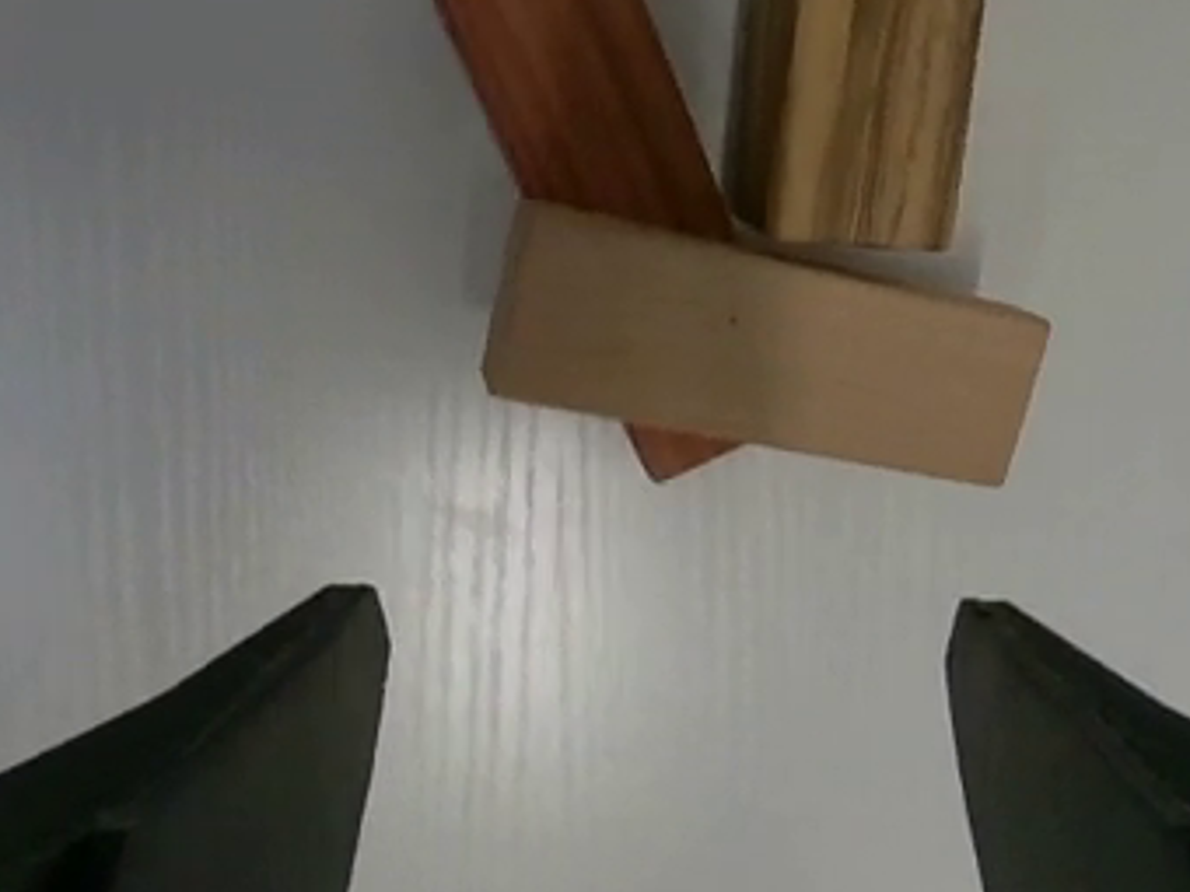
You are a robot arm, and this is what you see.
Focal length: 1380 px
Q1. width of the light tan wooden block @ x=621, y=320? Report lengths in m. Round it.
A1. 0.03m

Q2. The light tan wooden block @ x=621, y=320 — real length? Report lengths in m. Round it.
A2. 0.09m

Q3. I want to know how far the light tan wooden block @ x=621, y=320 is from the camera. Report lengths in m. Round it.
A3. 0.21m

